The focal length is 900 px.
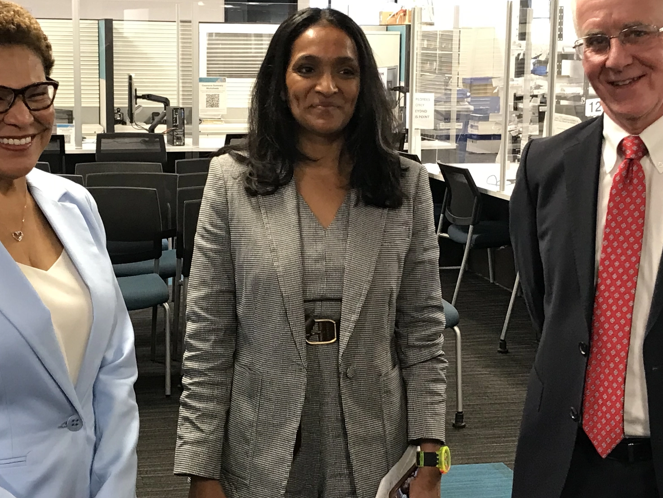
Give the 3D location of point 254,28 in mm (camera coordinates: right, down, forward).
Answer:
(-721, -2059, 8354)

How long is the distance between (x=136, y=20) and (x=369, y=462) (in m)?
7.33

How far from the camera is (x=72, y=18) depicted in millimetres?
7933

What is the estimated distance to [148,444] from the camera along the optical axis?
3811 mm

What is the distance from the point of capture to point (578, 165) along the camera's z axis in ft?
5.00

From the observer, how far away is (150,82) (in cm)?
838

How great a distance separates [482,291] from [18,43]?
5438 millimetres

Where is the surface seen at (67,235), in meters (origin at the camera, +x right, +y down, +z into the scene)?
(-0.44, -0.02, 1.49)

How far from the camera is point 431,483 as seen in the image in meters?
1.66

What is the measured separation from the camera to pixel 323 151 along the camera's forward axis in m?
1.69

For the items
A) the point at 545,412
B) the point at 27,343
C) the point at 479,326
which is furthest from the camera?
the point at 479,326

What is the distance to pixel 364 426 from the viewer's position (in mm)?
1615

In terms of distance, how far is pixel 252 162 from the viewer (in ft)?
5.48

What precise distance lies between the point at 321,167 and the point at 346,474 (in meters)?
0.56

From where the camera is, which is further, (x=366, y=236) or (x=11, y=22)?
(x=366, y=236)

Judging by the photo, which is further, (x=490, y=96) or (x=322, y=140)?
(x=490, y=96)

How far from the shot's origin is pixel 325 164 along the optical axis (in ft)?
5.55

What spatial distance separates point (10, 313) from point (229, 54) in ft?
24.0

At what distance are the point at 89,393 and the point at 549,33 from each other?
480cm

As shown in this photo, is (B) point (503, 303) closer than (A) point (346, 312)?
No

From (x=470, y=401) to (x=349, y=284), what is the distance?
2.95 m

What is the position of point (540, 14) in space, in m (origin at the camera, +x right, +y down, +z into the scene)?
(1.33, -1.49, 5.76)

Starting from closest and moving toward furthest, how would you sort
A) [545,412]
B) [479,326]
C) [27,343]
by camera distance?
1. [27,343]
2. [545,412]
3. [479,326]
